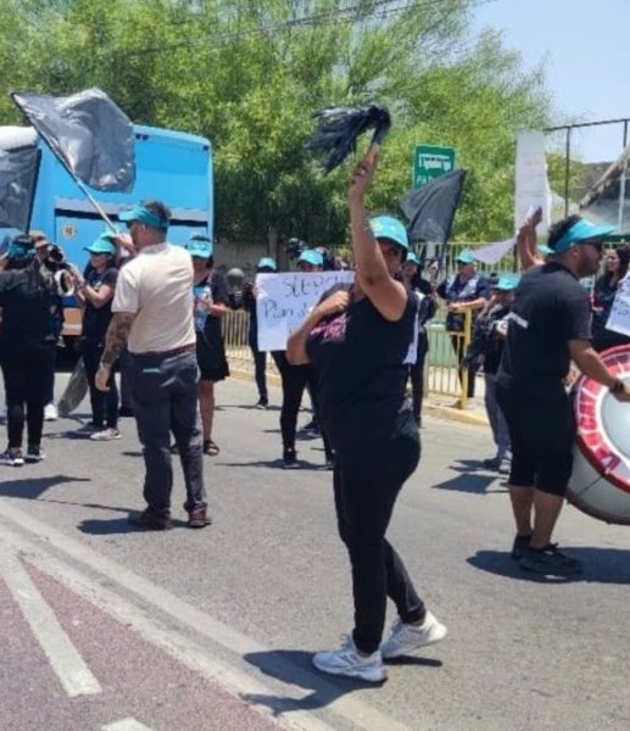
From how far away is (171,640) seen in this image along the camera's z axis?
17.0 ft

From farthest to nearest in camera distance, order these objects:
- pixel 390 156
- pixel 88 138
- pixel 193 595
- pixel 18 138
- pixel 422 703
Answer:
1. pixel 390 156
2. pixel 18 138
3. pixel 88 138
4. pixel 193 595
5. pixel 422 703

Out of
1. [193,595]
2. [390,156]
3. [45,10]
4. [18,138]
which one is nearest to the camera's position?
[193,595]

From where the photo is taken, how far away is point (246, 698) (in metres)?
4.52

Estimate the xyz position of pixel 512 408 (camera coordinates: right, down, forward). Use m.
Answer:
(1.07, 0.23, 6.44)

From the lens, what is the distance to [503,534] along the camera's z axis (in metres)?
7.48

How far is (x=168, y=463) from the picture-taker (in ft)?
23.3

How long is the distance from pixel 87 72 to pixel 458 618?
22.9 m

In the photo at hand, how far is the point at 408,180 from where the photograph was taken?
918 inches

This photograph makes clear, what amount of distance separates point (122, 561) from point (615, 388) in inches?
110

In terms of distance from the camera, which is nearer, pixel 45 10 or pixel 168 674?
pixel 168 674

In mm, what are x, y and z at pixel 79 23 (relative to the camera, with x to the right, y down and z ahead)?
(-5189, -7542, 26172)

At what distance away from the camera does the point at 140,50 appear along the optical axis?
25.5 metres

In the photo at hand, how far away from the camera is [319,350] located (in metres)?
4.53

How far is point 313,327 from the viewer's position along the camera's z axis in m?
4.57

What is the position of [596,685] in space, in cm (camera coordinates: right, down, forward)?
(113, 129, 477)

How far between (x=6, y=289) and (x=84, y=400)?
14.8ft

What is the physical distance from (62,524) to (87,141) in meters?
3.21

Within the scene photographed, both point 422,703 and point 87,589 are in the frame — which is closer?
point 422,703

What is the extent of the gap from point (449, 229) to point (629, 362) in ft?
19.6

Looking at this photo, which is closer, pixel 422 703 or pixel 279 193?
pixel 422 703

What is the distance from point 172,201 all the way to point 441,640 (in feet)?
43.3

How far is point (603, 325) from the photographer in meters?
9.95
